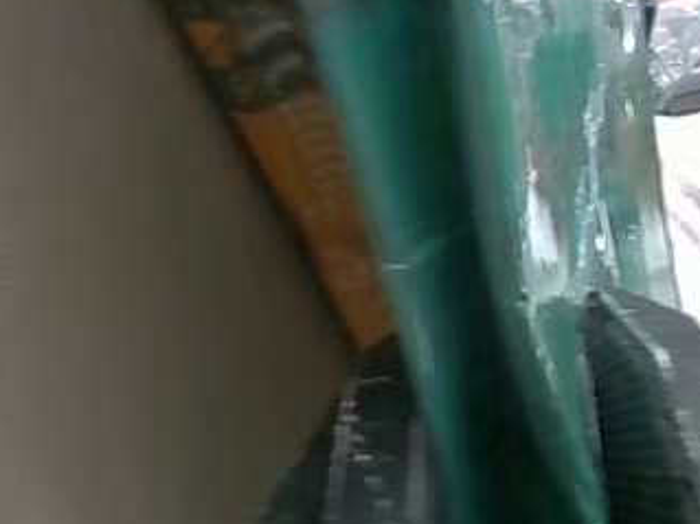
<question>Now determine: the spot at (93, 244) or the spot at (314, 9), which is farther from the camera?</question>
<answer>the spot at (93, 244)</answer>
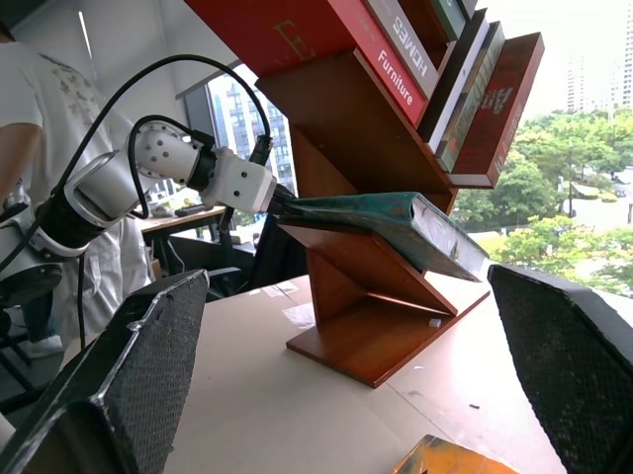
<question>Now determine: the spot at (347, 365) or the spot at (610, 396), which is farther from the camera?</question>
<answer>the spot at (347, 365)</answer>
